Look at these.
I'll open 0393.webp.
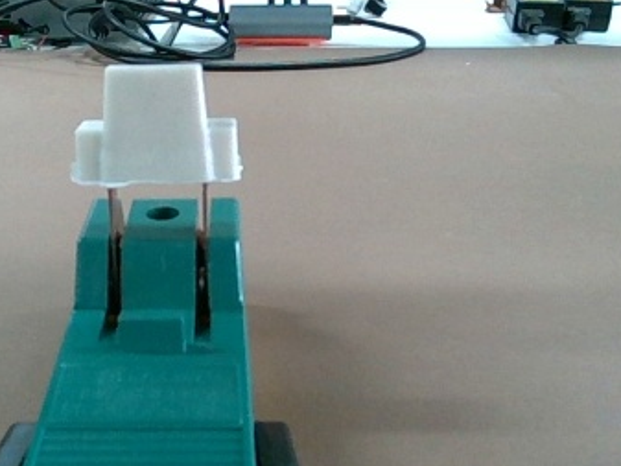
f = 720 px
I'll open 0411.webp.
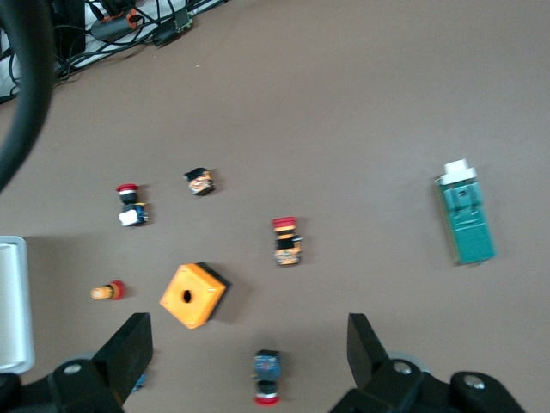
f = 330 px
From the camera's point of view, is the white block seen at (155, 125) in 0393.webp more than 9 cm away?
yes
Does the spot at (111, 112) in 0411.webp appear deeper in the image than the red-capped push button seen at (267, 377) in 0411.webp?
yes
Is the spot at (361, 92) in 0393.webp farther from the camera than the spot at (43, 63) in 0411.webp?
yes
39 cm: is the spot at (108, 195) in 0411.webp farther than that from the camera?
yes
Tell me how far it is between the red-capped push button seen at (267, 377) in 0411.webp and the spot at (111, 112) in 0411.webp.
~59.8 cm
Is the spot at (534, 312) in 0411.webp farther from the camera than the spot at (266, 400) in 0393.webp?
yes
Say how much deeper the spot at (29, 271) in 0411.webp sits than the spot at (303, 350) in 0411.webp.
~20.2 cm
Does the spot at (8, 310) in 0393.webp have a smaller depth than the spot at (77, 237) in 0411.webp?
yes
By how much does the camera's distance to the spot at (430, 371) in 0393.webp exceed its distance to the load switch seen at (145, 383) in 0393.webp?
~6.5 cm
